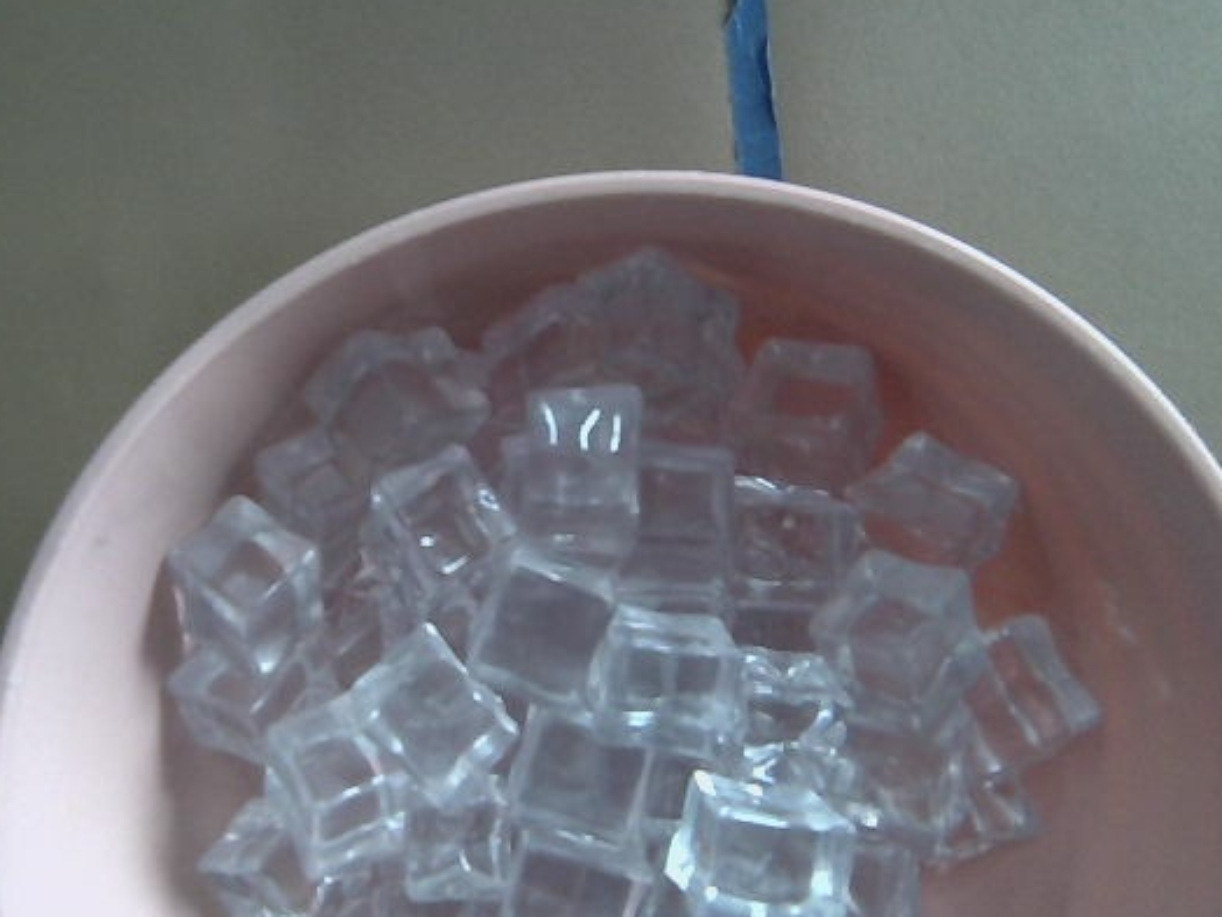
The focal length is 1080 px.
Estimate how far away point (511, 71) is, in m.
0.253
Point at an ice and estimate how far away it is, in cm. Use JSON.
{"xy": [936, 507], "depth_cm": 20.4}
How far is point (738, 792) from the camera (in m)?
0.187
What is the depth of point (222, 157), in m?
0.257
